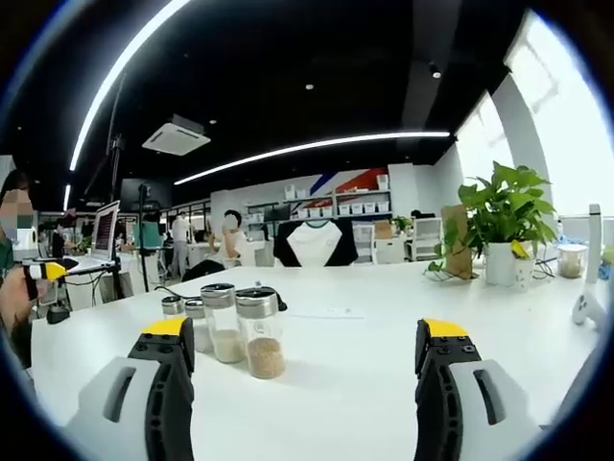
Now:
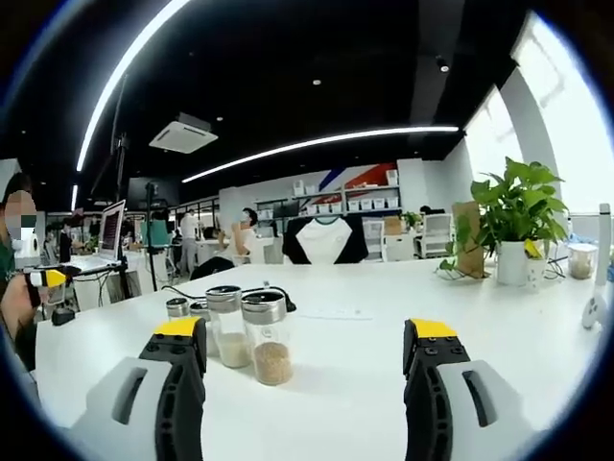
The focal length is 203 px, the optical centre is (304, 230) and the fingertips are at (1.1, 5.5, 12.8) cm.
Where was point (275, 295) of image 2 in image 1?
[267, 292]
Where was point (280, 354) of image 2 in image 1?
[273, 349]
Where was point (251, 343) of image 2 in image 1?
[244, 339]
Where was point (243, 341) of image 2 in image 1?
[236, 337]
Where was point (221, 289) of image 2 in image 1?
[215, 286]
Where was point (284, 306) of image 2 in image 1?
[276, 303]
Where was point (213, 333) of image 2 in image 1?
[208, 330]
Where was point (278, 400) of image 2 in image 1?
[272, 393]
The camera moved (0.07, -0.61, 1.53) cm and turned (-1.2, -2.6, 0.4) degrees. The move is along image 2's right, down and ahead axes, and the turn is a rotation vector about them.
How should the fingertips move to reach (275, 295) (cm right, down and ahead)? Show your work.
Same point in image 1: (267, 292)
Lens distortion: small
With the camera's turn undone = (267, 292) rotated by (1.2, 2.6, -0.4) degrees = (277, 287)
Parallax in y = 287 - 295 = -8 px, too small to triangulate
Depth by eye ≈ 23.7 cm
Right of the camera ≈ -3.6 cm
Down from the camera ≈ 8.0 cm
Offset = (right, down, depth) - fingertips = (-3.6, 8.0, 23.7) - (1.1, 5.5, 12.8) = (-4.7, 2.5, 10.9) cm
Between the fingers? no
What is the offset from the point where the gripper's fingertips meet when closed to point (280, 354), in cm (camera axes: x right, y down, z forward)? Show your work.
Same point in image 1: (273, 349)
Lens distortion: too large to triangulate
Depth by eye ≈ 21.7 cm
Right of the camera ≈ -3.0 cm
Down from the camera ≈ 15.5 cm
Offset = (right, down, depth) - fingertips = (-3.0, 15.5, 21.7) - (1.1, 5.5, 12.8) = (-4.1, 10.0, 8.9) cm
Between the fingers? no
